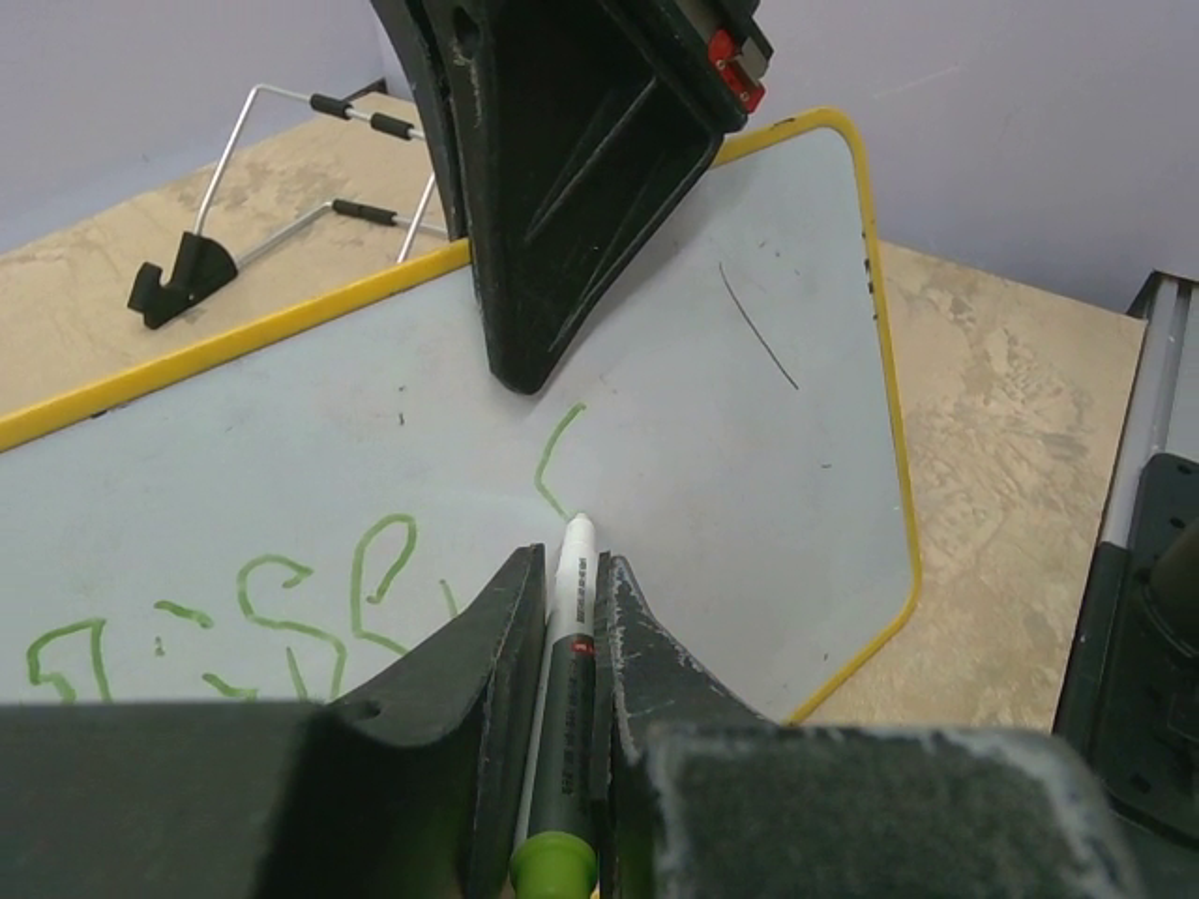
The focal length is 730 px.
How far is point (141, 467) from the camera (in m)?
0.14
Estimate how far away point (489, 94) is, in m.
0.15
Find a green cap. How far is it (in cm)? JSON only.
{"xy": [551, 862], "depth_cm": 8.8}
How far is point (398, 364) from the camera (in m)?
0.17
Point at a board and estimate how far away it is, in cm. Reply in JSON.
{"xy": [255, 532], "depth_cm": 15.7}
